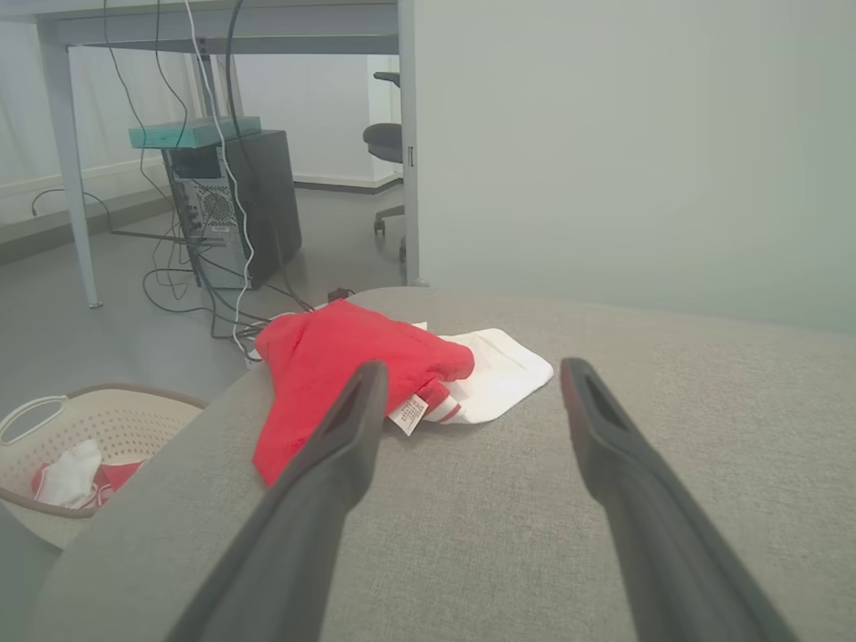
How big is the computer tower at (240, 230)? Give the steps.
Physical size ≈ 44.5 cm
Edge pixels: (224, 146), (251, 287)
Apparent size = √((251 - 224)² + (287 - 146)²) = 144 px
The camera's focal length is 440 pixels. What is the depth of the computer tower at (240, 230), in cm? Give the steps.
Distance = focal length × physical size / apparent size = 440 × 44.5 / 144 = 136.0 cm
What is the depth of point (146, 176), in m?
2.433
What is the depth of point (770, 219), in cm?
74.1
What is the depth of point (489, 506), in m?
0.273
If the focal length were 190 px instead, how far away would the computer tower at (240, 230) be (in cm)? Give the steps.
Distance = focal length × physical size / apparent size = 190 × 44.5 / 144 = 58.7 cm
